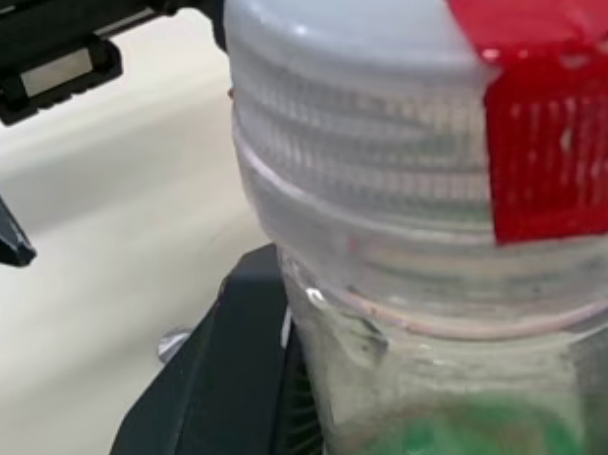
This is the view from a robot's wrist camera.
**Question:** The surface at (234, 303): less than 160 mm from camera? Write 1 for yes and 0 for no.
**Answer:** 1

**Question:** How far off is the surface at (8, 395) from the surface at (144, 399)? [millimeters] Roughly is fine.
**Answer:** 226

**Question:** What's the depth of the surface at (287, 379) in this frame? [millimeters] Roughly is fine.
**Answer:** 66

